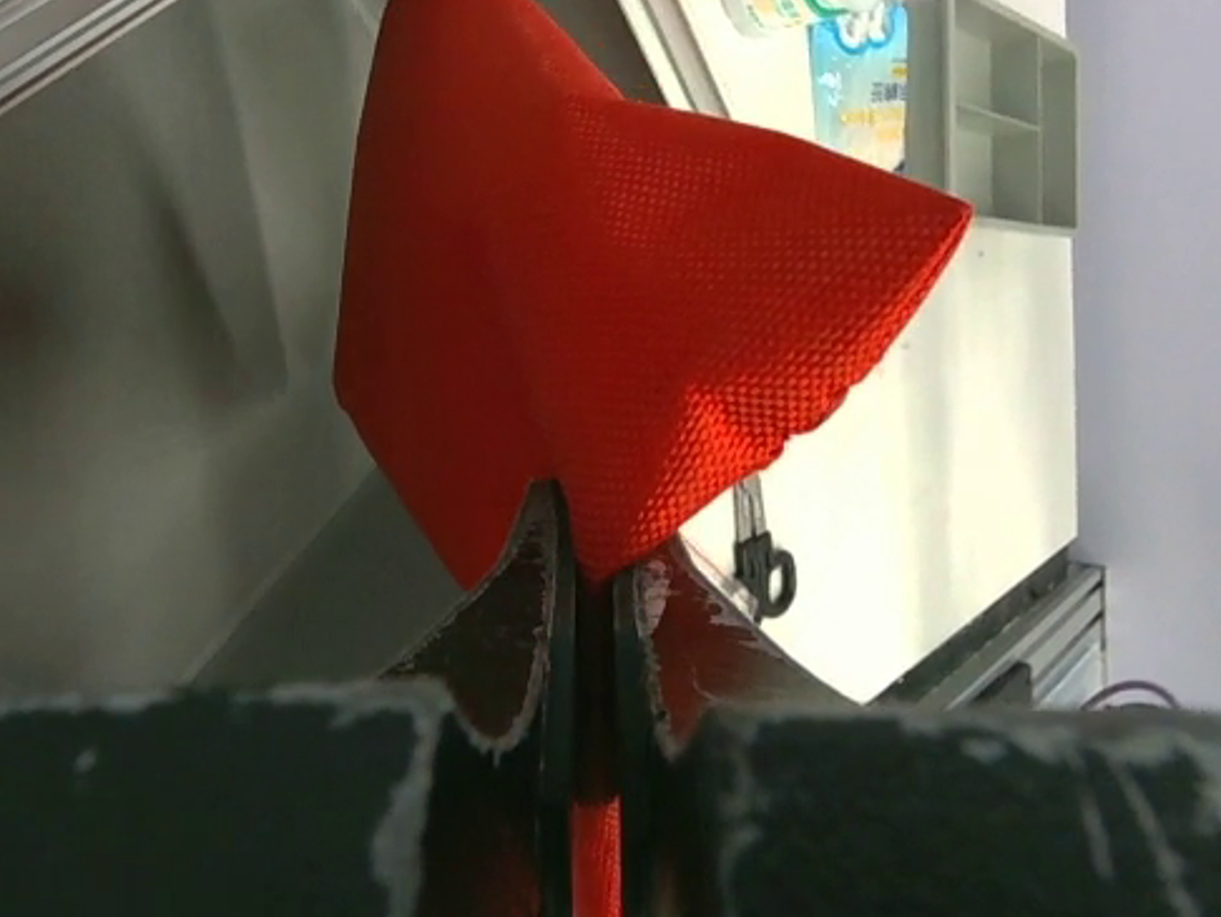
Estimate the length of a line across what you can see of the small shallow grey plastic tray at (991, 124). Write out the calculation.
Real size ≈ 14.9 cm
Edges: (990, 218), (994, 0)
Size in the image = √((994 − 990)² + (218 − 0)²) = 218 px
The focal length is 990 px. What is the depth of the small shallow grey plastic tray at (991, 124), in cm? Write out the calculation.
Distance = focal length × real size / size in the image = 990 × 14.9 / 218 = 67.7 cm
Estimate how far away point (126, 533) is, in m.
0.263
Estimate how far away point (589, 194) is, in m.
0.114
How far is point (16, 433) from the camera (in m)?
0.243
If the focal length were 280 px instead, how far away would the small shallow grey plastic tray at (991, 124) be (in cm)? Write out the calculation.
Distance = focal length × real size / size in the image = 280 × 14.9 / 218 = 19.1 cm
